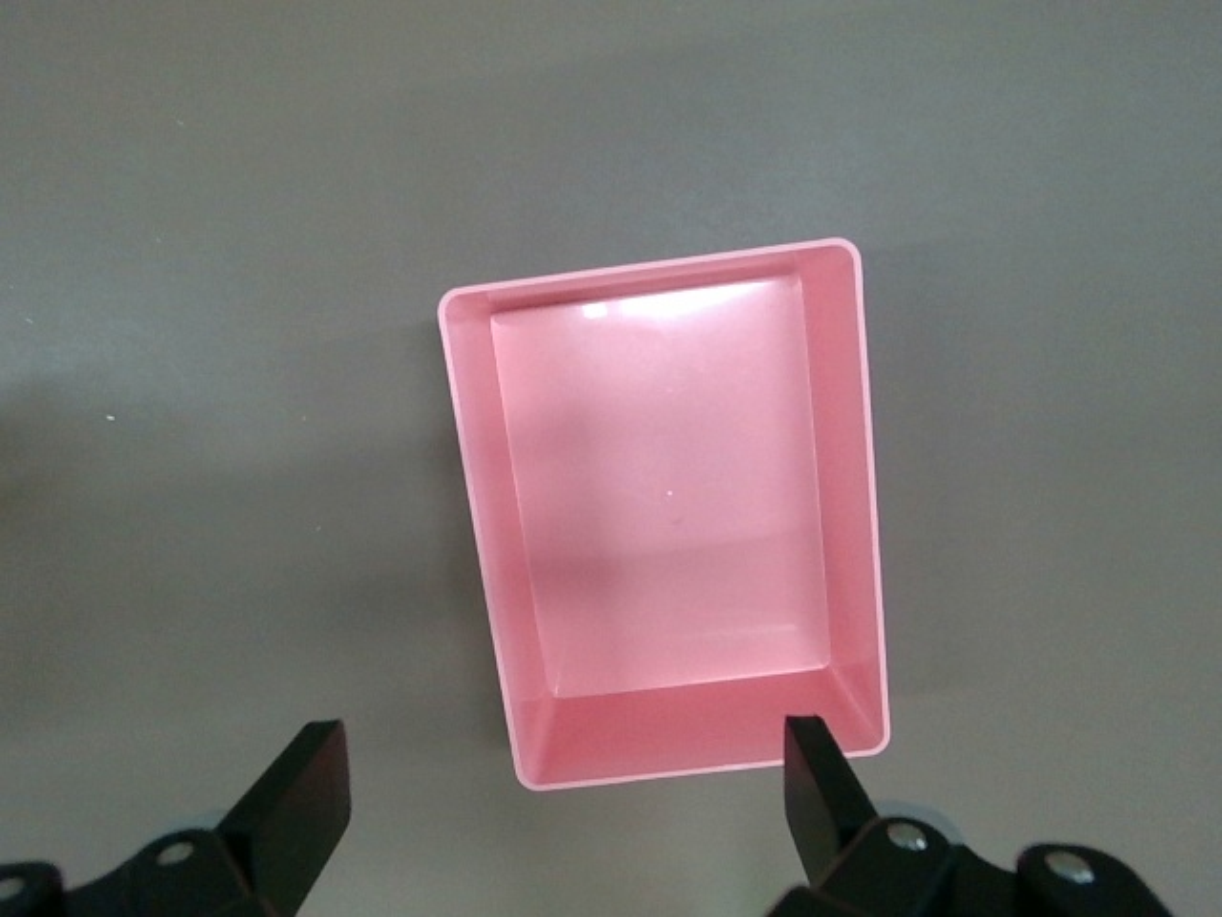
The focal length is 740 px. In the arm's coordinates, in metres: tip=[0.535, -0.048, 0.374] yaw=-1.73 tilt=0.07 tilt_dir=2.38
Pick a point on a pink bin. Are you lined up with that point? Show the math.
Pink bin: pixel (667, 509)
Going straight down, the gripper lands at: (616, 453)
Offset right in the picture ≈ 0.036 m
Offset up in the picture ≈ -0.042 m
Picture right, in the arm's axes = (cos(yaw), sin(yaw)) = (cos(-1.73), sin(-1.73)) = (-0.159, -0.987)
Picture up, in the arm's axes = (-sin(yaw), cos(yaw)) = (0.987, -0.159)
Move = offset right × picture right + offset up × picture up = 0.036 × (-0.159, -0.987) + (-0.042) × (0.987, -0.159) = (-0.047, -0.029) m
Target = tip + move = (0.535, -0.048) + (-0.047, -0.029) = (0.488, -0.077) m
Distance to move = √((-0.047)² + (-0.029)²) = 0.055 m
Lined up (within 0.02 m)? 0.055 ≥ 0.02, so no
